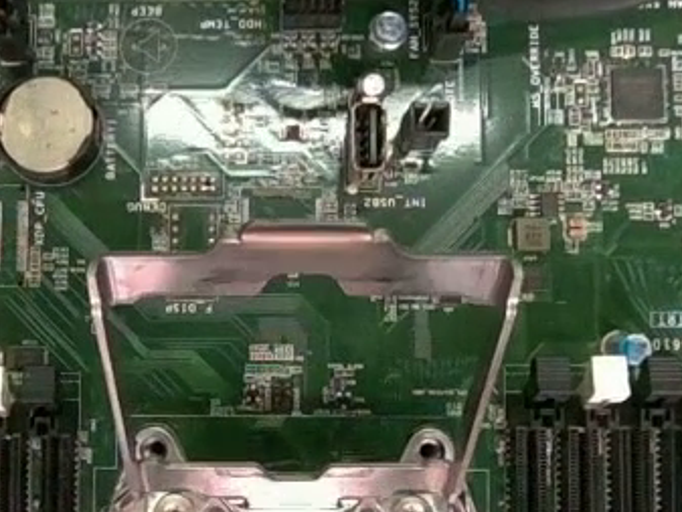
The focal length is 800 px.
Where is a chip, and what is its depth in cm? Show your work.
Location: (636, 83)
Endpoints: (638, 67), (638, 122)
Span in pixels = 122 - 67 = 55 px
True span ≈ 1.2 cm
Distance = focal length × true span / span in pixels = 800 × 1.2 / 55 = 17.5 cm
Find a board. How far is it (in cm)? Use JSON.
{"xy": [595, 144], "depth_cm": 16.6}
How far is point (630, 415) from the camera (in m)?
0.154
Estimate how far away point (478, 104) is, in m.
0.167
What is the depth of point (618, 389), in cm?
14.4
